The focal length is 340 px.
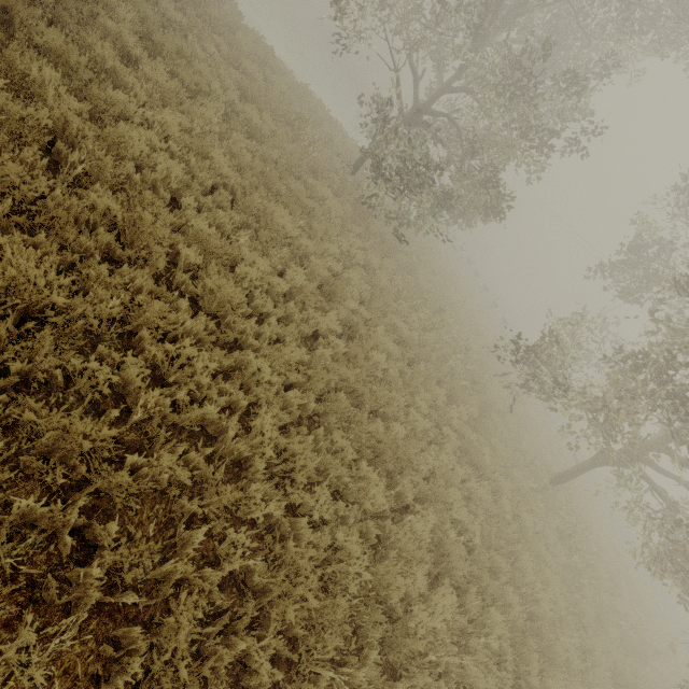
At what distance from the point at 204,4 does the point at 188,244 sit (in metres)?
12.6

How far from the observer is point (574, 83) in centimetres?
1039

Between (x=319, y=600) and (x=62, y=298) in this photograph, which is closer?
(x=62, y=298)

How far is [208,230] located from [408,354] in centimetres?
619

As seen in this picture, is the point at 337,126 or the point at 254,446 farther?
the point at 337,126

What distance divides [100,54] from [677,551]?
16.6 m

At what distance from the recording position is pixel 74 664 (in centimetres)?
244

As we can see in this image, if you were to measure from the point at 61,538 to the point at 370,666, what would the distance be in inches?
140

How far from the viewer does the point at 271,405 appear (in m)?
4.93

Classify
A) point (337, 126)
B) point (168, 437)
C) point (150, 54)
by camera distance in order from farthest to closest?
point (337, 126) > point (150, 54) > point (168, 437)

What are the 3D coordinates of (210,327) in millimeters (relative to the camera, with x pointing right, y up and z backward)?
(-1863, 232, -4789)

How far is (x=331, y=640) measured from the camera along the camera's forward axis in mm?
3723

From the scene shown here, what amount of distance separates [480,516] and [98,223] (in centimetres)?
907

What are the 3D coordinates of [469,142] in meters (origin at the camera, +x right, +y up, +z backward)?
(4.40, 7.09, -12.09)

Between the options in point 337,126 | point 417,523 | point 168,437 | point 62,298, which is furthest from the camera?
point 337,126

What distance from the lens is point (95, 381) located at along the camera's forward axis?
3.25 meters

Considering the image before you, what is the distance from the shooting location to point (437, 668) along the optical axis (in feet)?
15.7

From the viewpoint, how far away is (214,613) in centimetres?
325

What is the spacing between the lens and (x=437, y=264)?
2102 centimetres

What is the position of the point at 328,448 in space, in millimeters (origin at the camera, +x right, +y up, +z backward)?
(-242, -1611, -5344)

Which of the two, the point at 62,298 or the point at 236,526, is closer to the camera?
the point at 62,298

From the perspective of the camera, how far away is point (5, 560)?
2352 mm
